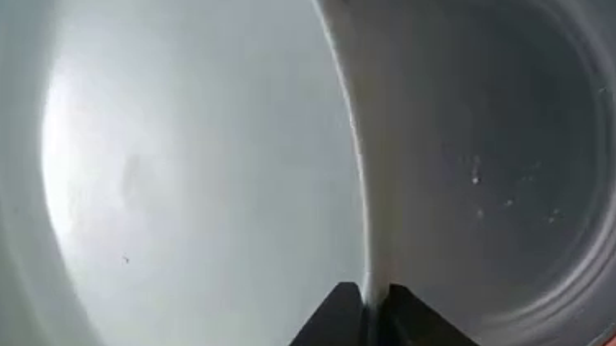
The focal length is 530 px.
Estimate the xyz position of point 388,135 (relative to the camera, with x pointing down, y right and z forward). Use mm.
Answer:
(-16, 34, 226)

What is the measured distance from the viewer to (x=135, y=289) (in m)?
0.181

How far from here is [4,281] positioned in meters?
0.198

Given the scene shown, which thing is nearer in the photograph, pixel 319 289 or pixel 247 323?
pixel 319 289

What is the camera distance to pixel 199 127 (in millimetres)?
154

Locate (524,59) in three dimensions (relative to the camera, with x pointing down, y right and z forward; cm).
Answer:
(-3.8, 7.4, 18.2)

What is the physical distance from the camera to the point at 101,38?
17.3 centimetres

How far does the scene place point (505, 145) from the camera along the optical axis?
0.195 meters

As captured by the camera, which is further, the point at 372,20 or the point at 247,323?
the point at 372,20

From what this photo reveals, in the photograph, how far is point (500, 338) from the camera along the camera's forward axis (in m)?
0.193

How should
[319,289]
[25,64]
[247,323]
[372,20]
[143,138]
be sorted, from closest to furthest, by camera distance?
[319,289] → [247,323] → [143,138] → [25,64] → [372,20]

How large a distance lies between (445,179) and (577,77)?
0.063m

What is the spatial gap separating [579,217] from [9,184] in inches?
8.06

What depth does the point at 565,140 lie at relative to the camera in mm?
176

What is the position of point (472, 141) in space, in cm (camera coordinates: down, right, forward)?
(-1.2, 6.3, 20.3)

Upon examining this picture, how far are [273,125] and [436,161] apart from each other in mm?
102

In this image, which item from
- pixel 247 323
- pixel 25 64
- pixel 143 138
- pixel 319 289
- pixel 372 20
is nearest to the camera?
pixel 319 289

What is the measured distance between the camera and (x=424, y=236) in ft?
0.727

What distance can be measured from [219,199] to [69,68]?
7.6cm

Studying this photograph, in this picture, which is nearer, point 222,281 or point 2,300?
point 222,281

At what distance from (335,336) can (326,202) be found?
50mm

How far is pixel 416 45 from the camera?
0.210 m

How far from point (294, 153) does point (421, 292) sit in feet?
0.397
